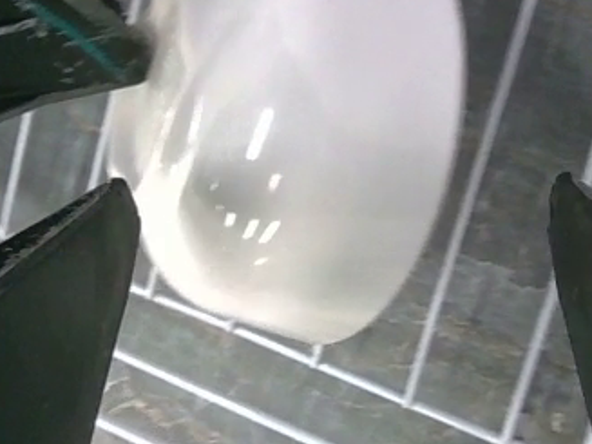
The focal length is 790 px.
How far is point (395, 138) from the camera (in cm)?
17.1
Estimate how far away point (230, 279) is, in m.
0.176
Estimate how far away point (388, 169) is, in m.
0.172
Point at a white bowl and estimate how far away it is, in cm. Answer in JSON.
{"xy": [286, 129], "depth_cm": 17.0}
